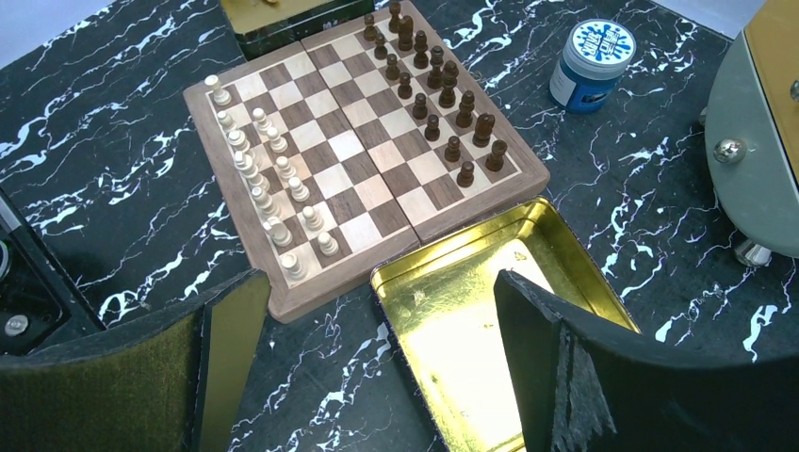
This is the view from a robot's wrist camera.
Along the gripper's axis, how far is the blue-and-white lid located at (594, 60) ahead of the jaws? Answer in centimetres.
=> 28.9 centimetres.
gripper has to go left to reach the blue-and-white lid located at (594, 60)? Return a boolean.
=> False
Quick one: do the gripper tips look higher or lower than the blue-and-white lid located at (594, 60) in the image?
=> Lower.
